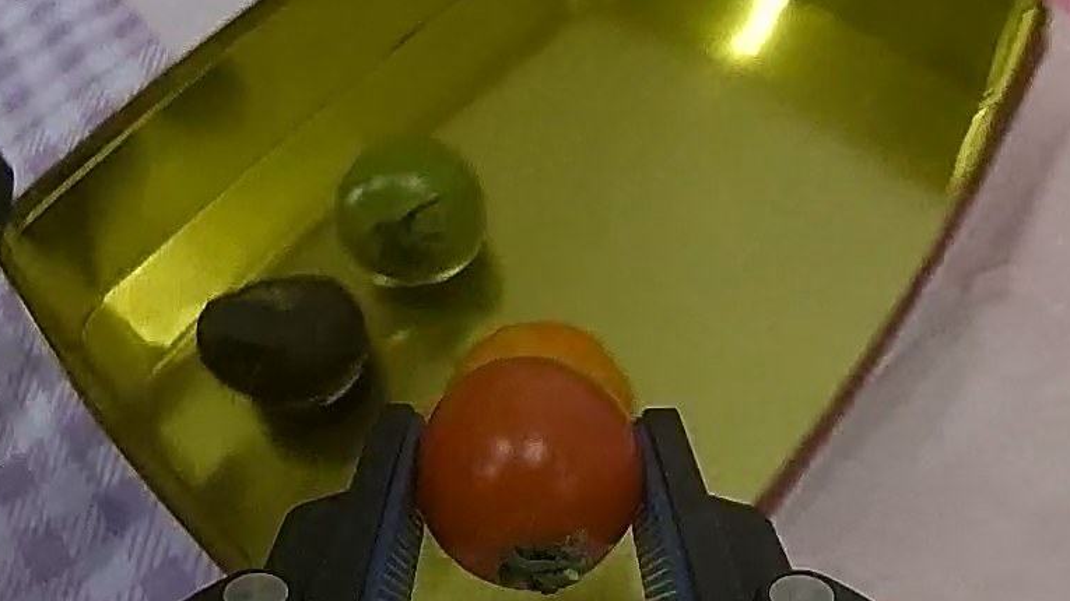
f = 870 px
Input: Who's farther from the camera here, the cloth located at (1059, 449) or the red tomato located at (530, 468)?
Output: the cloth
